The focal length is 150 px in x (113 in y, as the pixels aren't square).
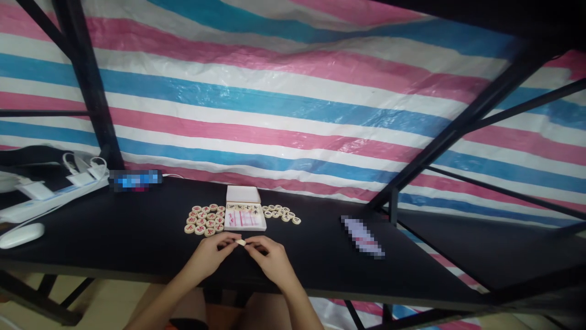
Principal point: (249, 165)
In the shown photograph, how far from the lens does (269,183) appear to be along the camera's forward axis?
0.62 metres

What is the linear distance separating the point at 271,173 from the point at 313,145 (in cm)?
20.3

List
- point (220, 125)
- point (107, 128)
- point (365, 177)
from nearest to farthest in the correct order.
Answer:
point (220, 125)
point (107, 128)
point (365, 177)

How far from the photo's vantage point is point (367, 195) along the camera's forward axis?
668mm

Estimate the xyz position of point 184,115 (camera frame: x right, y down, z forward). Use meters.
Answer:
(-0.194, -0.199, 0.435)

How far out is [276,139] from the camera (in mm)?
493

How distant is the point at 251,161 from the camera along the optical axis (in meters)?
0.55

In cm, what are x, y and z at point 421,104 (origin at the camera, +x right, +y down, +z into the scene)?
(51.7, -24.0, 43.6)

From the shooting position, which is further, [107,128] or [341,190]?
[341,190]

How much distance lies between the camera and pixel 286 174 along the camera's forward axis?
0.59 m

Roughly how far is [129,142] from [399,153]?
971 millimetres

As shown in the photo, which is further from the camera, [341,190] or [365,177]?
[341,190]

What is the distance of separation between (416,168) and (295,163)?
1.523ft

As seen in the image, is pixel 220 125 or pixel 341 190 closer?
pixel 220 125

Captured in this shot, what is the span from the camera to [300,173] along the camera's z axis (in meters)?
0.58

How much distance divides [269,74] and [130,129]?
0.50 m

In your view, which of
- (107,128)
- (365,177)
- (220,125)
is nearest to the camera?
(220,125)

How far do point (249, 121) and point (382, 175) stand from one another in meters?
0.59

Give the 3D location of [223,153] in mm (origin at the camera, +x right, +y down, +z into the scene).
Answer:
(-94, -60, 544)

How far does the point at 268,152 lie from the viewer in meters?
0.53

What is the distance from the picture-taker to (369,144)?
19.93 inches

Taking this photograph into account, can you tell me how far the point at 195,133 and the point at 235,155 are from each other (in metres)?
0.17

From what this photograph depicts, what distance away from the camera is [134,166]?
59.0 centimetres
